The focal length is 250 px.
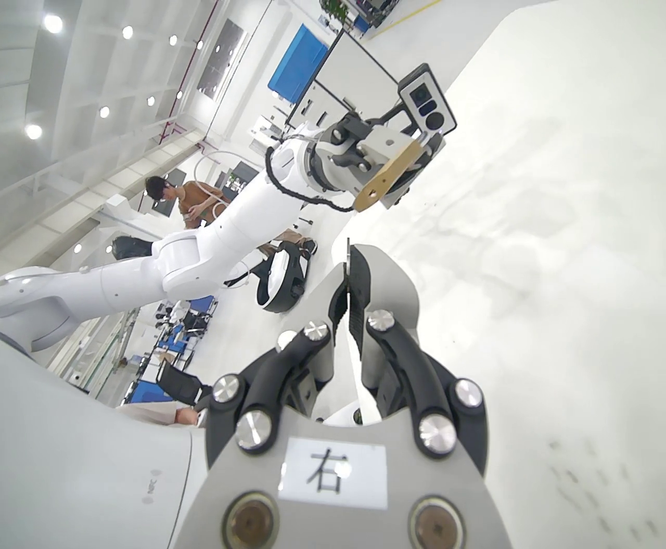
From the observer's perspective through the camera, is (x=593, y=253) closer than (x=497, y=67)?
Yes

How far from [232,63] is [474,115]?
6620mm

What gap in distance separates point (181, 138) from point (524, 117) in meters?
6.905

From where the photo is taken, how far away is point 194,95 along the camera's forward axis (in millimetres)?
5279

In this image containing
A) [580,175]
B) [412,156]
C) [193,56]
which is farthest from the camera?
[193,56]

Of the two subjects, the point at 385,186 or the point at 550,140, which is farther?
the point at 550,140

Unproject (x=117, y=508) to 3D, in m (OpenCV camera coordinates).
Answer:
(-0.264, 0.292, 0.249)

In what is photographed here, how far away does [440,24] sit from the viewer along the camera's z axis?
8.714 ft

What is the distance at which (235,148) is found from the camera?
5952 mm

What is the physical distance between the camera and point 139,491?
10.61 inches

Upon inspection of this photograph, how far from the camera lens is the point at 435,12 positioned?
2916 mm

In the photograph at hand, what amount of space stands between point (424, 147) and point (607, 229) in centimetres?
16.8

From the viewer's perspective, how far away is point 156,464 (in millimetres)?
299

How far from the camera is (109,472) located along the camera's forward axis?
267mm

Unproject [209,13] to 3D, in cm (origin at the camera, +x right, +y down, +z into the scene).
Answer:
(-259.8, -486.0, 452.0)

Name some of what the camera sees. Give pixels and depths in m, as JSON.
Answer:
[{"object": "lock", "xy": [387, 173], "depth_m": 0.161}, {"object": "keyhole", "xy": [372, 193], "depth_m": 0.170}]

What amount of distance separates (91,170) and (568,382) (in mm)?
6248

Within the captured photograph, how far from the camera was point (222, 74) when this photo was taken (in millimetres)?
5141
